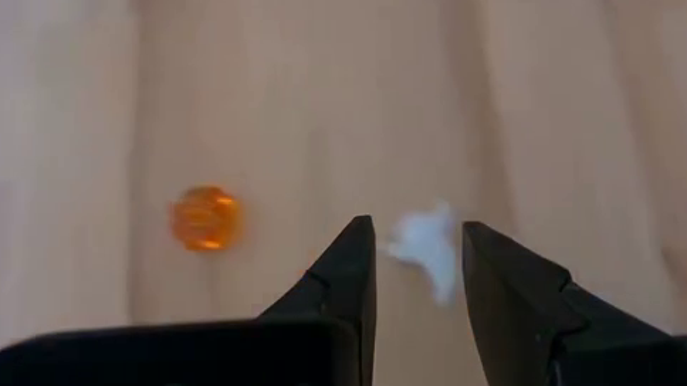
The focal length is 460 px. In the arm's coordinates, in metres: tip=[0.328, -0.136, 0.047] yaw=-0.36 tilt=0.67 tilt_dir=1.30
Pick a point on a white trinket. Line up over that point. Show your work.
White trinket: pixel (422, 247)
Spot straight below the gripper: (443, 267)
Gap right in the image ≈ -0.007 m
Gap up in the image ≈ 0.007 m
Image right, in the arm's axes = (cos(yaw), sin(yaw)) = (cos(-0.36), sin(-0.36)) = (0.936, -0.352)
Image up, in the arm's axes = (-sin(yaw), cos(yaw)) = (0.352, 0.936)
Move = gap right · image right + gap up · image up = -0.007 · (0.936, -0.352) + 0.007 · (0.352, 0.936) = (-0.004, 0.009) m
Goal = tip + move = (0.328, -0.136) + (-0.004, 0.009) = (0.324, -0.127) m
Distance to move = √((-0.004)² + 0.009²) = 0.010 m
Lined up to begin with (within 0.02 m)? 0.010 < 0.02, so yes
